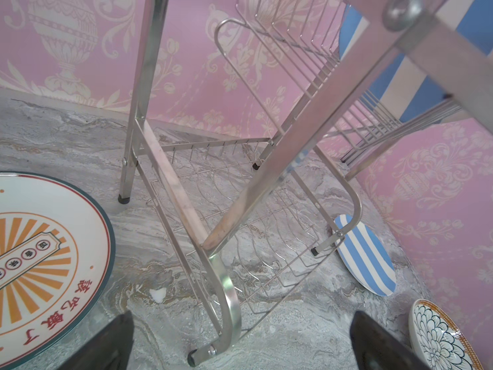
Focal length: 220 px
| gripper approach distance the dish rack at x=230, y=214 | 3 in |
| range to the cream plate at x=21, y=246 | 10 in |
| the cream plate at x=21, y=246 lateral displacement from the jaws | left: 10 in |
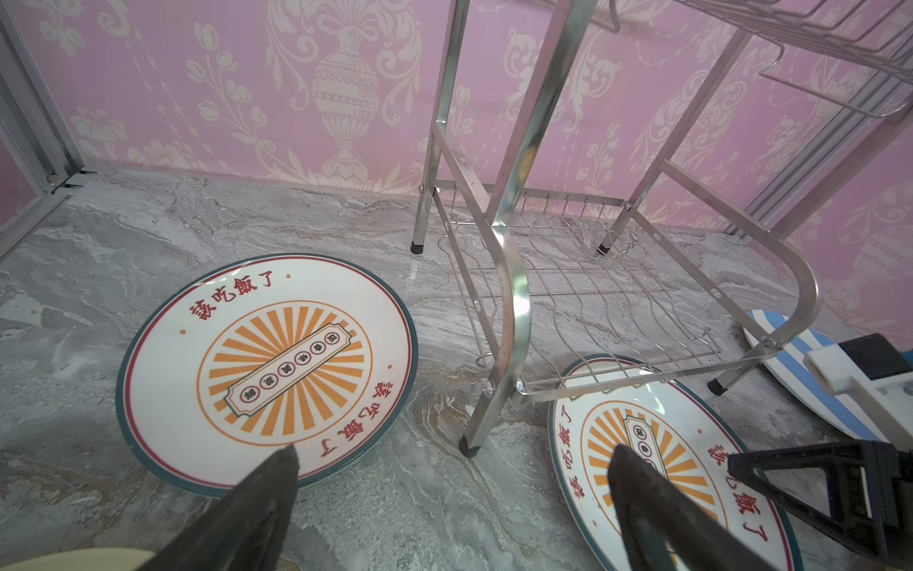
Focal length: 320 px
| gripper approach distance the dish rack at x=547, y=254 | 15 in |
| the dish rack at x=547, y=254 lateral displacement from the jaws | right: 6 in |
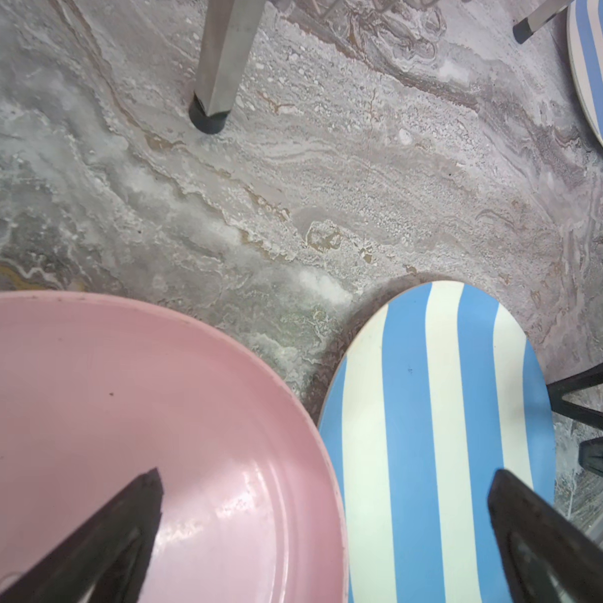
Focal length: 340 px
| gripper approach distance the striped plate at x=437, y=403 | 4 in |
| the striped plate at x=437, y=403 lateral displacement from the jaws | right: 3 in |
